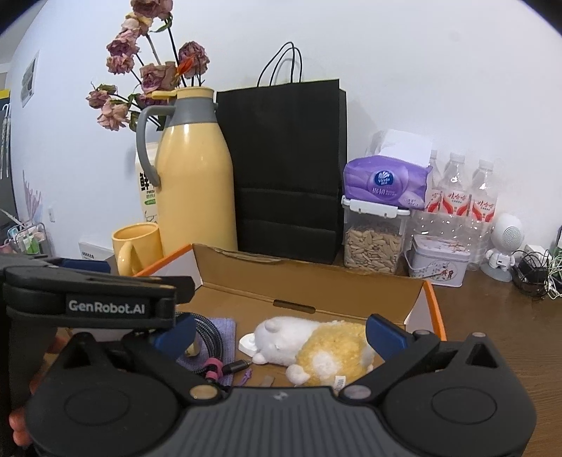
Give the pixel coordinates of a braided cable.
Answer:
(210, 337)

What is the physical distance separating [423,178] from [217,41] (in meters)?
0.578

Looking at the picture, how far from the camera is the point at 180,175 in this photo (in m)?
0.359

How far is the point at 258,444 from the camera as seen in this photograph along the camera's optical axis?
3.9 cm

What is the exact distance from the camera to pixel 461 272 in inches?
14.85

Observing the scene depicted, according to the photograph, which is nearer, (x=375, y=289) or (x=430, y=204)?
(x=375, y=289)

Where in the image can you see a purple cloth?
(225, 329)

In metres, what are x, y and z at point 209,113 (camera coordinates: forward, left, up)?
(0.364, 0.116, 0.224)

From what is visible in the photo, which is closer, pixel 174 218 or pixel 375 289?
pixel 375 289

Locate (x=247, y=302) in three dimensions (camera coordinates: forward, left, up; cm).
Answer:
(36.0, 4.8, -6.8)

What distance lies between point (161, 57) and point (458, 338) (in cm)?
93.7

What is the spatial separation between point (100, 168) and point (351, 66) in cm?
91.5

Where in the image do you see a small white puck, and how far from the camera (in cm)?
(248, 343), 27.1 cm

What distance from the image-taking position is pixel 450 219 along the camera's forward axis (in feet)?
1.398

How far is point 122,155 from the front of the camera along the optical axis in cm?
72.6

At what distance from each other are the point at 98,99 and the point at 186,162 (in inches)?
16.08

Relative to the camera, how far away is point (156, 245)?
0.427 metres

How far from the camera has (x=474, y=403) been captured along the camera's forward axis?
0.136 feet

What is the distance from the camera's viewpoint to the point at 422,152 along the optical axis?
0.376m
